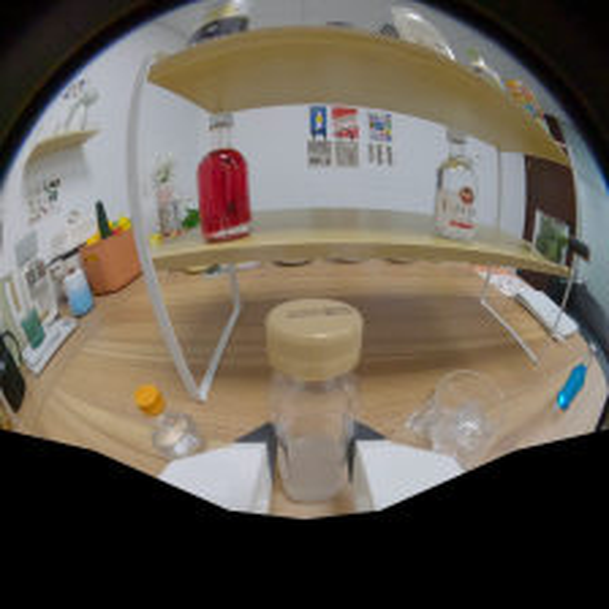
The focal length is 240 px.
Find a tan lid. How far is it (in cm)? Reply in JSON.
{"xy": [308, 338], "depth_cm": 7.5}
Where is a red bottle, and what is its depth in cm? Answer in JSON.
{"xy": [224, 180], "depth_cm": 13.6}
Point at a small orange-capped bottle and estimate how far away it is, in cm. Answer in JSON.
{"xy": [175, 433], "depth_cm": 11.6}
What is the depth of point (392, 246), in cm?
14.1
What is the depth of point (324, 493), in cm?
10.7
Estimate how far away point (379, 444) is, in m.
0.09
